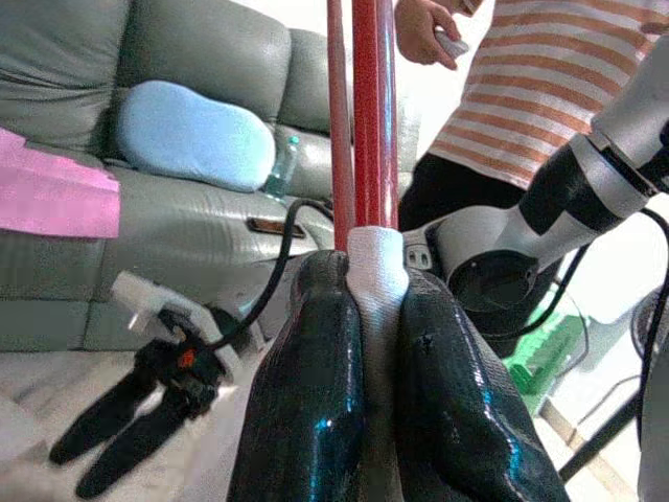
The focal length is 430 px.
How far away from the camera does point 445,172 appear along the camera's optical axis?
0.923 meters

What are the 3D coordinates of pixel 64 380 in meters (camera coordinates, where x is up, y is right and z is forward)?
(-0.315, -0.655, 0.998)

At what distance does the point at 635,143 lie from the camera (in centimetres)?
26.5

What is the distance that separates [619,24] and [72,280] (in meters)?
1.162

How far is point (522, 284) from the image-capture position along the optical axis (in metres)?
0.318

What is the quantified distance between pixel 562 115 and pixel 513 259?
585 millimetres

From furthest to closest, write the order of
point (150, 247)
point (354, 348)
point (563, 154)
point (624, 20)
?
point (150, 247) > point (624, 20) > point (563, 154) > point (354, 348)

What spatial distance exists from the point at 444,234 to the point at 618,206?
0.395ft

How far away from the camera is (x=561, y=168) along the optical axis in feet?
0.967

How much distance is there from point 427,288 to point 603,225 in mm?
268

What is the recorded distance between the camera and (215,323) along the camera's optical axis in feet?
1.048

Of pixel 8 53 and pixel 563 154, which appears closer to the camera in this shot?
pixel 563 154

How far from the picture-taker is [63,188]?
3.062 ft

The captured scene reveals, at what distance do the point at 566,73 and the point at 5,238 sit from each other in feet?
3.566

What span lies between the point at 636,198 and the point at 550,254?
6.4 centimetres

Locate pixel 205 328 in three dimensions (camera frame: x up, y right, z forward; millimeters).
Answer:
(-58, -96, 305)

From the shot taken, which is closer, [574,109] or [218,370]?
[218,370]

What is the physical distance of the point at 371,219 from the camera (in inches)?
3.55

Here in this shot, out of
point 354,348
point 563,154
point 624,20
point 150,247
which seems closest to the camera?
point 354,348

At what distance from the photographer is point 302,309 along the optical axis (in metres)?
0.075

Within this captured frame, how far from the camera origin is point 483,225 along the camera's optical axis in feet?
1.068

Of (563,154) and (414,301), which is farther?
(563,154)

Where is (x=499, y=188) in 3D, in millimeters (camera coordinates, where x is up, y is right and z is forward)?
(121, 325, 846)
